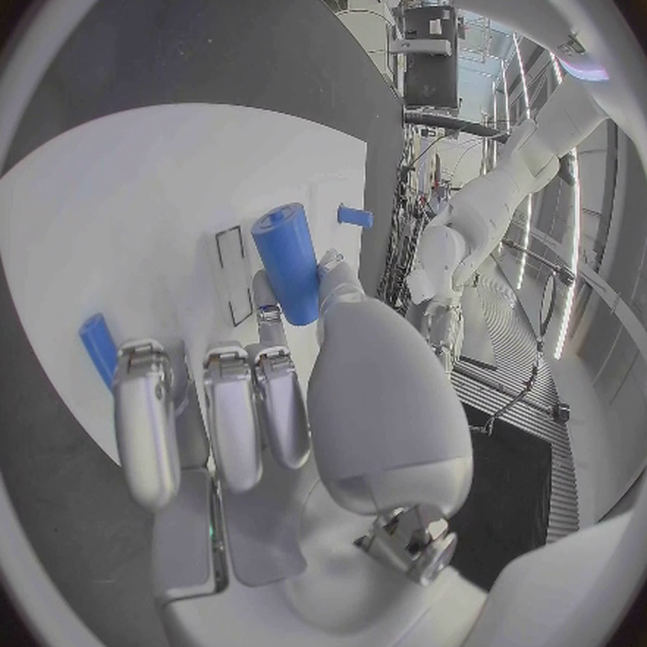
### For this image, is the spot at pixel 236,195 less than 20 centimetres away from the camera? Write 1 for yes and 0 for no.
1

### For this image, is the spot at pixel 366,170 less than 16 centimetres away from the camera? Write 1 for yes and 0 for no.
0

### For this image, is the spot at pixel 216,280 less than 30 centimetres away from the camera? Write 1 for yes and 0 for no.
1

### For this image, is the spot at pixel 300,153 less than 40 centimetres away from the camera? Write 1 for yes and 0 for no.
1

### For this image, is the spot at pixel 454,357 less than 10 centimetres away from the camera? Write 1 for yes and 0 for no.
0

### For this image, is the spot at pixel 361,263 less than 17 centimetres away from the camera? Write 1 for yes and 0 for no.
0

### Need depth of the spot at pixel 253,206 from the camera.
13.5 centimetres

